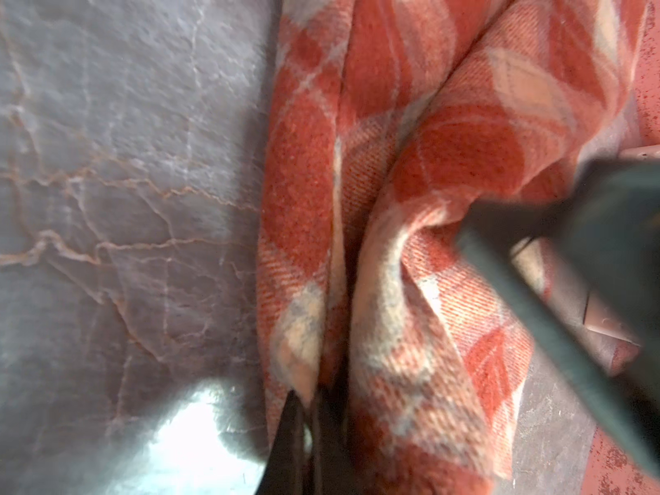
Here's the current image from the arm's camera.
In the comparison between the surface at (212, 54) and the surface at (587, 102), the closer to the camera is the surface at (212, 54).
The estimated depth of the surface at (324, 155) from the camera is 3.6 in.
The surface at (126, 291) sits 3.1 in from the camera.
Looking through the camera, the surface at (62, 385) is about 2.8 in away.
